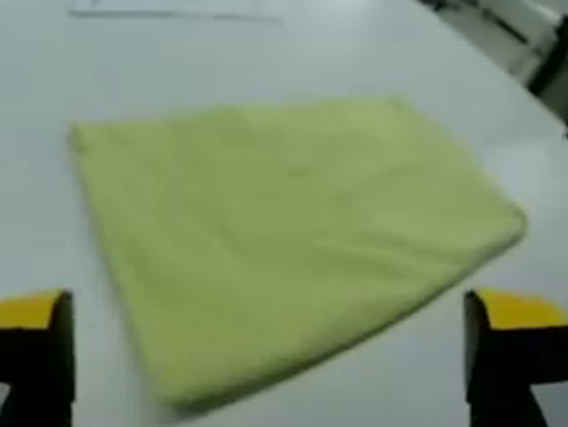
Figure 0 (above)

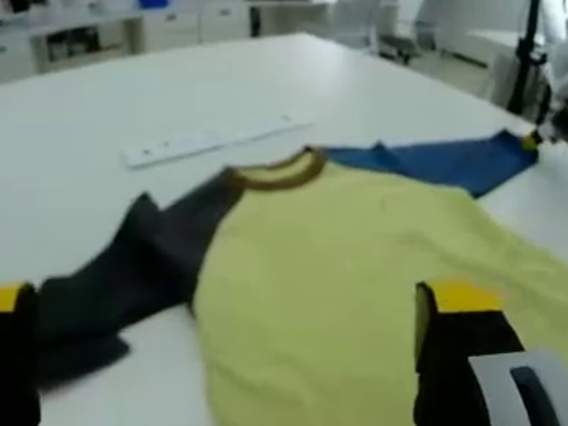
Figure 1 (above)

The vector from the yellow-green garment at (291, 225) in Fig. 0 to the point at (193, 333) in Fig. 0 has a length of 11.0 centimetres.
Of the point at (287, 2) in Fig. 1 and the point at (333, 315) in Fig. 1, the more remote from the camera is the point at (287, 2) in Fig. 1.
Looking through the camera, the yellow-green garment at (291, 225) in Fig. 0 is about 29.6 centimetres away.
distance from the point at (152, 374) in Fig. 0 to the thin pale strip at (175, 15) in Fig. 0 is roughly 41.3 centimetres
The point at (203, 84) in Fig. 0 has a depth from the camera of 37.4 centimetres.
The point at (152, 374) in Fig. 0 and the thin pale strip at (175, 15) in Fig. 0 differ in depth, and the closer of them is the point at (152, 374) in Fig. 0.
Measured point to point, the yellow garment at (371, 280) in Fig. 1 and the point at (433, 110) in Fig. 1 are 44.9 centimetres apart.
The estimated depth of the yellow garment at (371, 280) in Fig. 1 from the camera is 28.4 centimetres.
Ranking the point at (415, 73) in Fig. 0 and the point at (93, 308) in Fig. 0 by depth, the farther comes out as the point at (415, 73) in Fig. 0.
